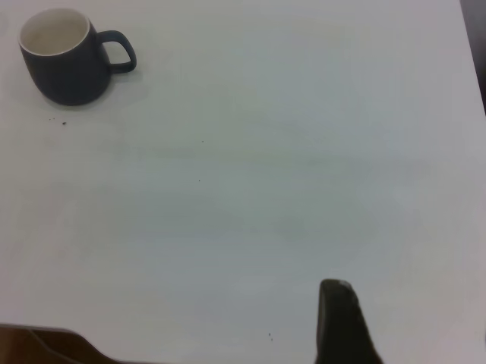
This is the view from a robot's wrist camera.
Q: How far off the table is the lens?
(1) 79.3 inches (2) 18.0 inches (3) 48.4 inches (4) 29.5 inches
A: (2) 18.0 inches
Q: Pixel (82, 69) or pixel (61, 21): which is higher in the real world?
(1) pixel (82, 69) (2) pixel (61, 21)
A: (2) pixel (61, 21)
